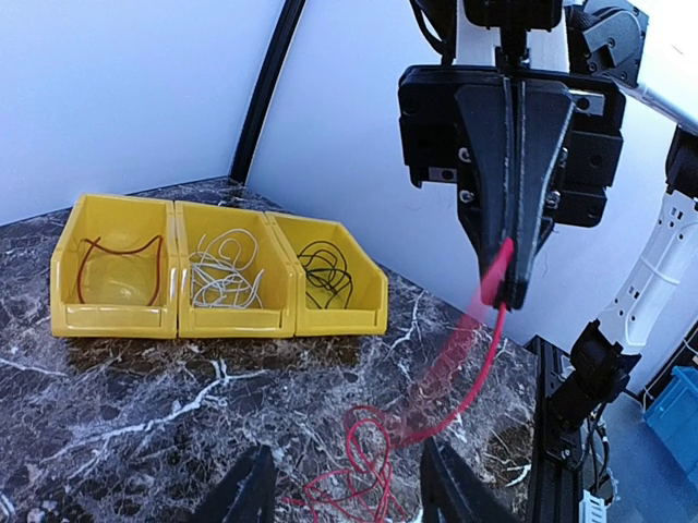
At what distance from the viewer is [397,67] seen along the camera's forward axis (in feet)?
2.033

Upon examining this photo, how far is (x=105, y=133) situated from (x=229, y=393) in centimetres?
44.9

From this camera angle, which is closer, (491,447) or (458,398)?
(491,447)

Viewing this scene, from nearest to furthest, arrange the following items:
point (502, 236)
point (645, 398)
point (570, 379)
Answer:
point (502, 236) → point (570, 379) → point (645, 398)

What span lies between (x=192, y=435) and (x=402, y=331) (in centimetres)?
31.9

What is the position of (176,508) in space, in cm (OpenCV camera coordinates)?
(-11.6, 17.4, 20.9)

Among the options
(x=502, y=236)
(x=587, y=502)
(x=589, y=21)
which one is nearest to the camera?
(x=502, y=236)

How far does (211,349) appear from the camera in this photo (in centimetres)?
35.5

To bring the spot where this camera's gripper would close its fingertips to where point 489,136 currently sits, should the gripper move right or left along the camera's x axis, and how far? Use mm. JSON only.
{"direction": "right", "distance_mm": 47}

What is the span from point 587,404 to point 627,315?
133mm

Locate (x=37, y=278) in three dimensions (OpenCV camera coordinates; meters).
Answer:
(-0.338, 0.017, 0.324)

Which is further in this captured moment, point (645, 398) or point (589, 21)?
point (645, 398)

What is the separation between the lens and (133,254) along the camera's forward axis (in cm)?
42.1

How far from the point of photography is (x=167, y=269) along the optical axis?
0.319m

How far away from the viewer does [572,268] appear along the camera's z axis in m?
0.582

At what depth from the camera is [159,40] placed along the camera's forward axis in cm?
47.3

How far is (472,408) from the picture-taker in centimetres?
41.2

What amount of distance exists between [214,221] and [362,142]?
1.198 feet

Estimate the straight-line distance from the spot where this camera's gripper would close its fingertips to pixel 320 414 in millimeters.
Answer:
260

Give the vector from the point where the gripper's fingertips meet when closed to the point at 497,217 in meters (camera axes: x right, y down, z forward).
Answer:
(0.044, -0.068, 0.010)

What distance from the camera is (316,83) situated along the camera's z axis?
701 millimetres

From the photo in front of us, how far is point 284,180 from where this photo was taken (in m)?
0.798

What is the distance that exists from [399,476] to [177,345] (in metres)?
0.246

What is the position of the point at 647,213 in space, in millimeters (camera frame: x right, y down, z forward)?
(529, -87, 490)

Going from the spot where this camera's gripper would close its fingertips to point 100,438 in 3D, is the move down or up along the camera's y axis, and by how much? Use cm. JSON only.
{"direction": "down", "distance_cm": 8.1}

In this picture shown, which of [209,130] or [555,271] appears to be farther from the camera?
[209,130]

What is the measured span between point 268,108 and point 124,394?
0.675 m
